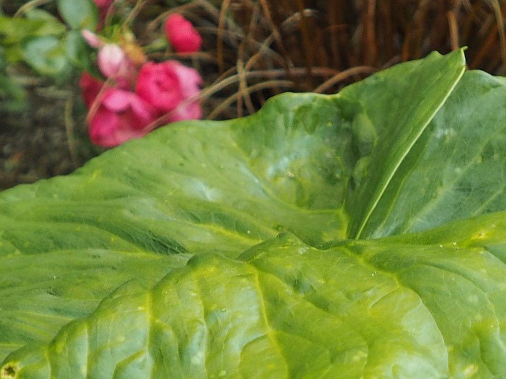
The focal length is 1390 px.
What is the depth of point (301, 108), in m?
0.577
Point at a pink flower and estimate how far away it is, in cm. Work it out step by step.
Pixel: (114, 113)
Edge pixels: (81, 90), (146, 133)
Size in the image = √((146 − 81)² + (133 − 90)²) = 78 px
Physical size ≈ 4.2 cm
Distance = focal length × physical size / size in the image = 1390 × 4.2 / 78 = 74.8 cm
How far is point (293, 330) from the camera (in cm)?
44.2
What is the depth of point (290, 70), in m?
0.824
